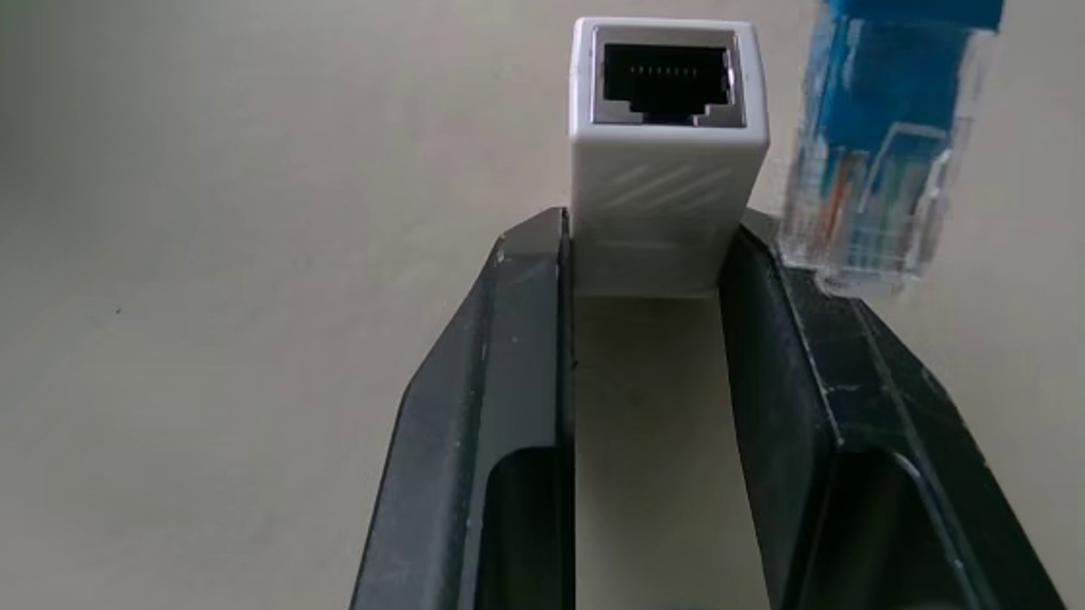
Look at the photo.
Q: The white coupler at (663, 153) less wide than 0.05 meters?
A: Yes.
